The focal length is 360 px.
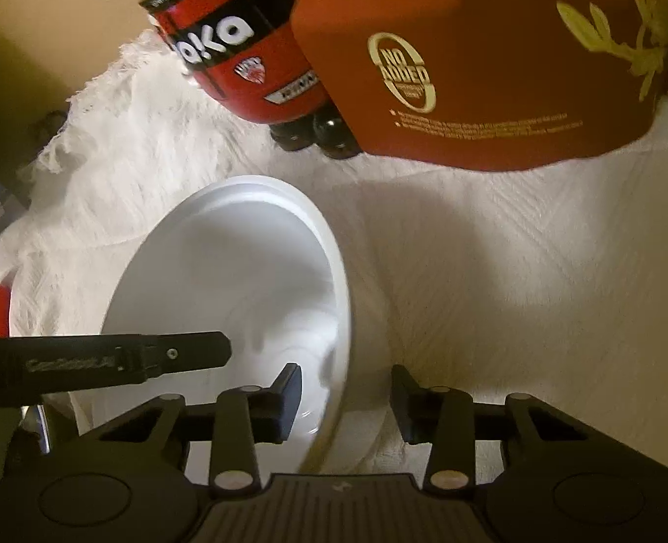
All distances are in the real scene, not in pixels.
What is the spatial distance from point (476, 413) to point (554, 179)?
14.7cm

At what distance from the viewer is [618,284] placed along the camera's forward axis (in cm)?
13.6

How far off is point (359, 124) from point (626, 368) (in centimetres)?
18.9

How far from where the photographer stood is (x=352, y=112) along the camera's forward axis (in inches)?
7.49

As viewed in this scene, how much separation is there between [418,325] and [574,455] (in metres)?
0.122

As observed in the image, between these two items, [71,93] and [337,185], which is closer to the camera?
[337,185]

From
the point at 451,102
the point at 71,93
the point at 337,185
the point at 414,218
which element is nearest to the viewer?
the point at 451,102

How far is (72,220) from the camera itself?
0.333 meters

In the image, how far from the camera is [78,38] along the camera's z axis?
0.249 m

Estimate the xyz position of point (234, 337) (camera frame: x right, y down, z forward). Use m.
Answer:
(-0.046, 0.030, 0.164)

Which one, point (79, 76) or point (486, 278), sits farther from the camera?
point (79, 76)

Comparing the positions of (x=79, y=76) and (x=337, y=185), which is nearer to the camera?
(x=337, y=185)

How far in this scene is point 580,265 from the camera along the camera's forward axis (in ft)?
0.486

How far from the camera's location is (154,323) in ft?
0.496

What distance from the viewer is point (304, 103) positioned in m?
0.188

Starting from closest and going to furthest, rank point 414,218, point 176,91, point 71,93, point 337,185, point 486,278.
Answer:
point 486,278, point 414,218, point 337,185, point 176,91, point 71,93

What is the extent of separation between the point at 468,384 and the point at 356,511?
122 mm

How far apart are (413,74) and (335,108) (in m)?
0.078

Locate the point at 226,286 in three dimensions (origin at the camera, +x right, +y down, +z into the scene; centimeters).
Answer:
(-4.7, 0.6, 15.7)

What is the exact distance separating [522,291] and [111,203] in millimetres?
364

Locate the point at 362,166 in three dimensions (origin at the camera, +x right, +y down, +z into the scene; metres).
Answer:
(0.018, -0.066, 0.226)

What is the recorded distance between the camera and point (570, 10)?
86 mm

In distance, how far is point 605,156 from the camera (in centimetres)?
15.8
